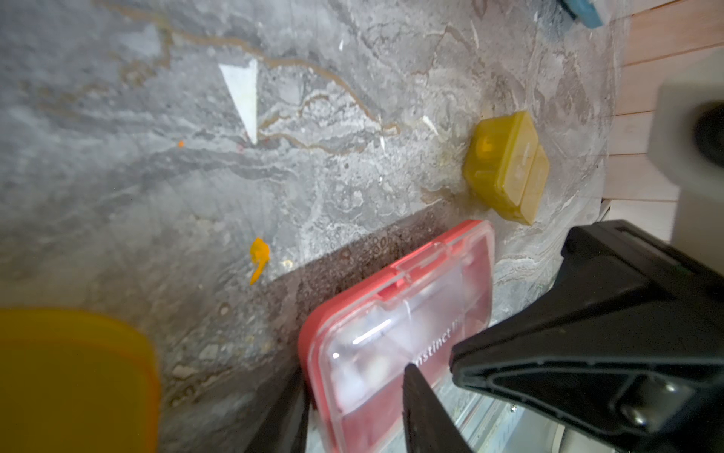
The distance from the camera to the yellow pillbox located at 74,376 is 5.5 cm.
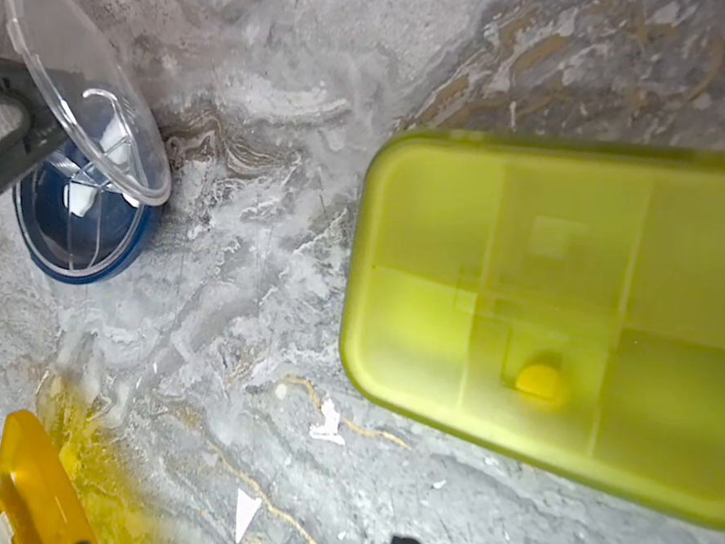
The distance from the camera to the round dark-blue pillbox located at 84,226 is 20.2 cm.
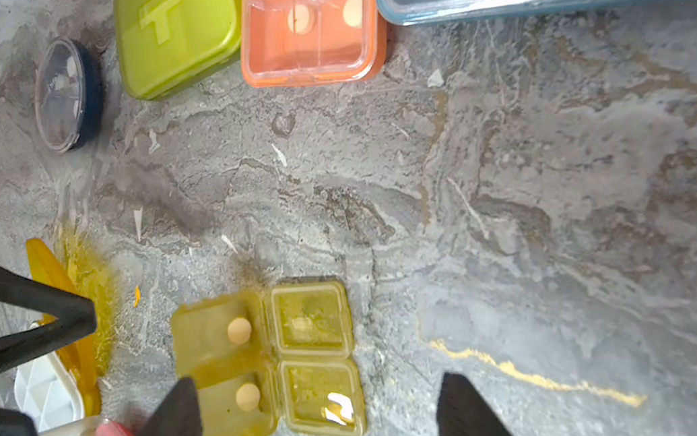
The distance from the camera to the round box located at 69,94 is 28.6 cm.
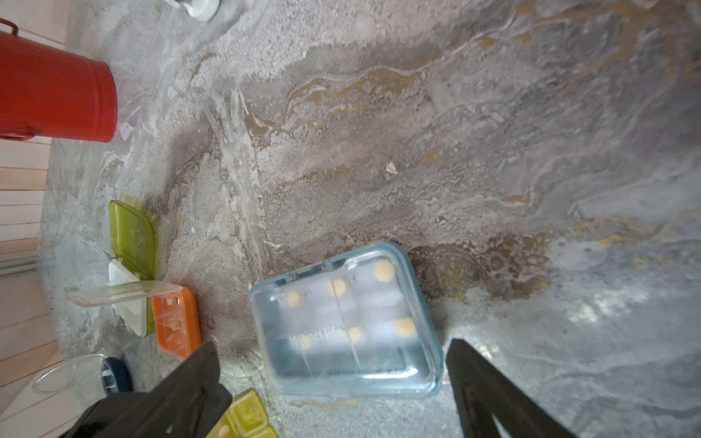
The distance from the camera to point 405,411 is 14.4 cm.
